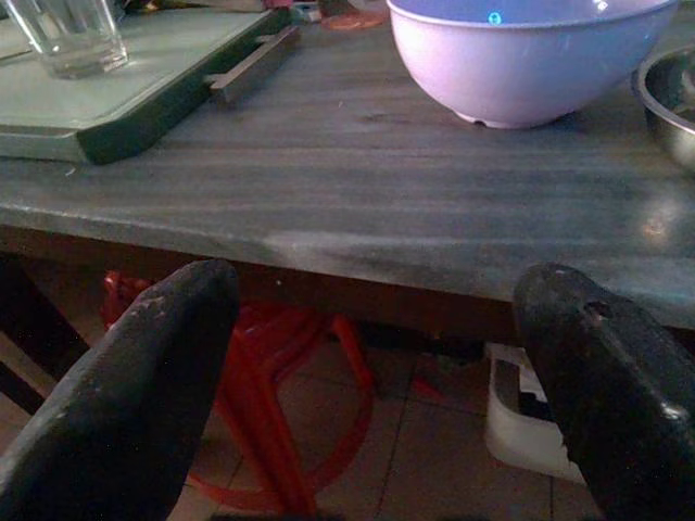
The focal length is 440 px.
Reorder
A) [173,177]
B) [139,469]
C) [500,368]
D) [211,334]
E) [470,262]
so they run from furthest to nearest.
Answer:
[500,368] → [173,177] → [470,262] → [211,334] → [139,469]

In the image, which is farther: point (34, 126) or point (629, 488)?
point (34, 126)

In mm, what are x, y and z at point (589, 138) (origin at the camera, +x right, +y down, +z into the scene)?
(125, -64, 230)

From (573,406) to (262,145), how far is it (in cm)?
23.0

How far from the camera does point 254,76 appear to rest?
13.40 inches

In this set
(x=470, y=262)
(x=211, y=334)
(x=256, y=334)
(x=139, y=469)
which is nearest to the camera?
(x=139, y=469)

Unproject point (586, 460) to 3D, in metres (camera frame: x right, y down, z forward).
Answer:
(0.040, 0.034, 0.074)

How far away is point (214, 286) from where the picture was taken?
0.09m

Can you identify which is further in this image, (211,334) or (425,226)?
(425,226)

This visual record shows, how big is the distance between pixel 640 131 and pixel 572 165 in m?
0.05

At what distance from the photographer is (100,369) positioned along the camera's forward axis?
0.06 m

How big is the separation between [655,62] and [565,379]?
9.06 inches

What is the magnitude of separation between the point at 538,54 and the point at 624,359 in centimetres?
17.3

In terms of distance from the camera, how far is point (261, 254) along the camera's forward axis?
0.21m

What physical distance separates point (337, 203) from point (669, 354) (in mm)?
163

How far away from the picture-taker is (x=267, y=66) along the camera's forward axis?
35.8cm

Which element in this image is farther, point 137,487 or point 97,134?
point 97,134

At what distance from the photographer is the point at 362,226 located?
19.8 cm

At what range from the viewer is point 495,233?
0.606 feet

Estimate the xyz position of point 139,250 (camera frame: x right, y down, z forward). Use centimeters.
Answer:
(-11.2, -0.5, 23.3)

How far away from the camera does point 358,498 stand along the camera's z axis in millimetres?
774

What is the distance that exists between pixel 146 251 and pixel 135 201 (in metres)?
0.03

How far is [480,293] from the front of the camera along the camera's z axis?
0.587 feet
